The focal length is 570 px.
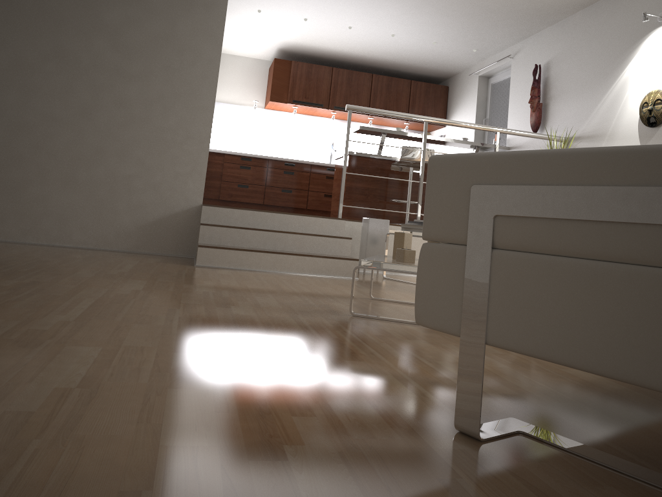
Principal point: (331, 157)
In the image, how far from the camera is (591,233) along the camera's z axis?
990 mm

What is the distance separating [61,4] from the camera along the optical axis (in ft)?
15.4

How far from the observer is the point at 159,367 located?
1.39 metres

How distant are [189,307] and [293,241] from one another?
217cm

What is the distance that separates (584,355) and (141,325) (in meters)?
1.40

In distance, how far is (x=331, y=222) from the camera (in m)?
4.81

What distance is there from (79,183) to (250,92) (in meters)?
4.30

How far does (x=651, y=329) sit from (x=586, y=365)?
0.43 feet

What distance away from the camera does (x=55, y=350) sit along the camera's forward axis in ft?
4.77

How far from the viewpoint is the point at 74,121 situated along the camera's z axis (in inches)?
183

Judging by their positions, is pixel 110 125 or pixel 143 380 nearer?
pixel 143 380

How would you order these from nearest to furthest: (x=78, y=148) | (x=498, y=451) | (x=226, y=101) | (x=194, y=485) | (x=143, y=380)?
(x=194, y=485), (x=498, y=451), (x=143, y=380), (x=78, y=148), (x=226, y=101)

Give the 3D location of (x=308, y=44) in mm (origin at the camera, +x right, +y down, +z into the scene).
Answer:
(-316, -1553, 7798)

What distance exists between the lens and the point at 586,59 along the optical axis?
18.4 ft

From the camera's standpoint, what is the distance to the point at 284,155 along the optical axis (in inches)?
341

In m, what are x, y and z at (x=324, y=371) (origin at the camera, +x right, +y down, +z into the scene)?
(-0.02, 0.57, 1.52)

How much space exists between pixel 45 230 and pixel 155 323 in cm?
310

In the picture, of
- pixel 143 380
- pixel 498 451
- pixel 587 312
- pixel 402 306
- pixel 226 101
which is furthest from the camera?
pixel 226 101

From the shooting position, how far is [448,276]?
122 cm

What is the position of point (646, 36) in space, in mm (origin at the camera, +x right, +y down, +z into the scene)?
(2701, -1036, 4842)

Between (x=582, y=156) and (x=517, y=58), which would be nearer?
(x=582, y=156)

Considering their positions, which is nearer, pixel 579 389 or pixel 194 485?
pixel 194 485

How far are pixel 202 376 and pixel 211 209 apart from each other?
330 centimetres
